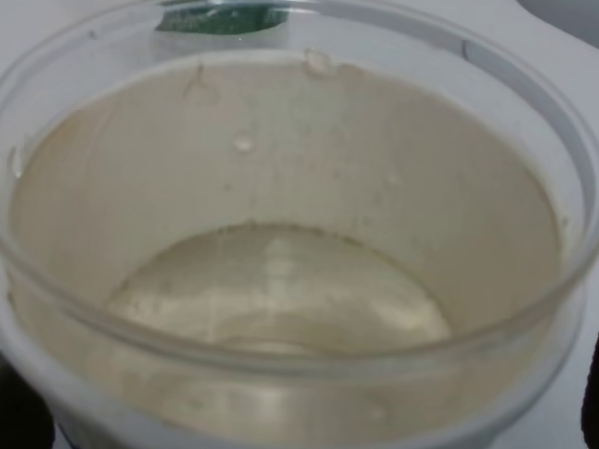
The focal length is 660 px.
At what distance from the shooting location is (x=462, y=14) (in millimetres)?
358

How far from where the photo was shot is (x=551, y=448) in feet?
0.539

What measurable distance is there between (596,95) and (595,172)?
7.0 cm

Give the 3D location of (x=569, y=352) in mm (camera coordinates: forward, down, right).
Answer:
(184, 36, 75)

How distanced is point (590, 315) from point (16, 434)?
159 millimetres

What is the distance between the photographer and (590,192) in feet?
0.796

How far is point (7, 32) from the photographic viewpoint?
293 millimetres

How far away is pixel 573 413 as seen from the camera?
173 mm

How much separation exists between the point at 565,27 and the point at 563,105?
10.8 cm

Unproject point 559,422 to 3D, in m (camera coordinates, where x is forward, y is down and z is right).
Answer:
(0.171, 0.051, 0.067)

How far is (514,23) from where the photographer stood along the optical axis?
35.7 centimetres

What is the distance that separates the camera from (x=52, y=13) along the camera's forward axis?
315mm

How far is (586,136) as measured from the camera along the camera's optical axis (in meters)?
0.268

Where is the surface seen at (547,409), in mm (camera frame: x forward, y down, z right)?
(174, 48, 65)

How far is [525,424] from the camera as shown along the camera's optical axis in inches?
6.65
